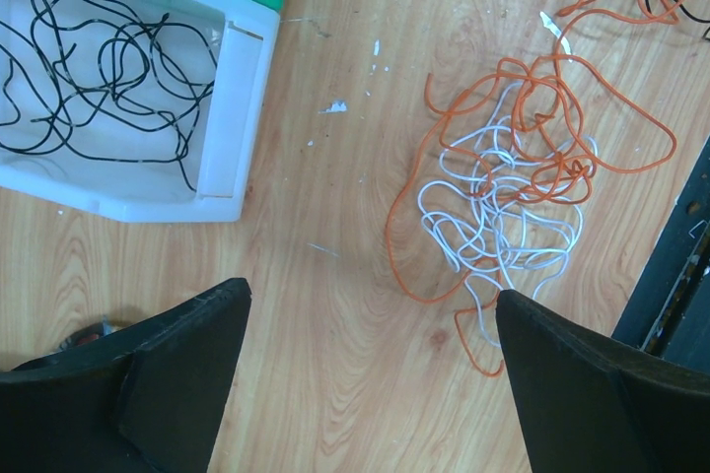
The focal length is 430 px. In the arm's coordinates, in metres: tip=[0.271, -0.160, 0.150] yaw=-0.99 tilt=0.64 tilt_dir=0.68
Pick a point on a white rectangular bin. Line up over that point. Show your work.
White rectangular bin: pixel (79, 125)
Spot straight below the gripper: (389, 220)
Error right in the picture ≈ -0.186 m
Error up in the picture ≈ 0.059 m
Picture right, in the arm's axes = (cos(yaw), sin(yaw)) = (cos(-0.99), sin(-0.99)) = (0.549, -0.836)
Picture up, in the arm's axes = (-sin(yaw), cos(yaw)) = (0.836, 0.549)
Move = error right · picture right + error up · picture up = -0.186 · (0.549, -0.836) + 0.059 · (0.836, 0.549) = (-0.053, 0.188) m
Target = tip + move = (0.271, -0.160) + (-0.053, 0.188) = (0.218, 0.028) m
Distance to move = √((-0.053)² + 0.188²) = 0.195 m
Lined up to begin with (within 0.02 m)? 0.195 ≥ 0.02, so no
